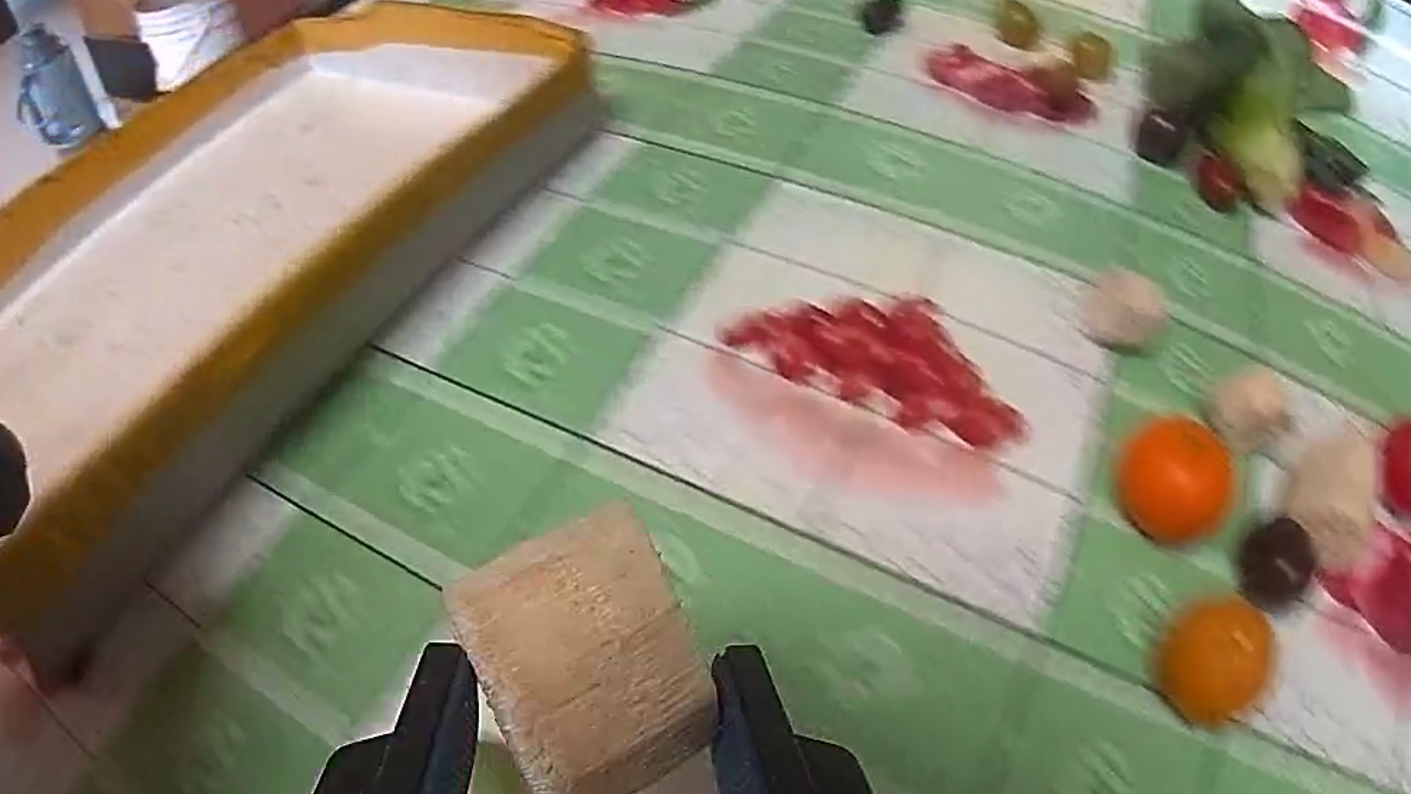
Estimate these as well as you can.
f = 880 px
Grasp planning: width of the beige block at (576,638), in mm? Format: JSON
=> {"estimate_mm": 26}
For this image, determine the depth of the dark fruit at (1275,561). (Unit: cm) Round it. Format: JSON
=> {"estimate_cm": 18}
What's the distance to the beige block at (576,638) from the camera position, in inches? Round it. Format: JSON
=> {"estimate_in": 4}
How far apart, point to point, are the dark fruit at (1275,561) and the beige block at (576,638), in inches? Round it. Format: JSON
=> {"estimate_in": 8}
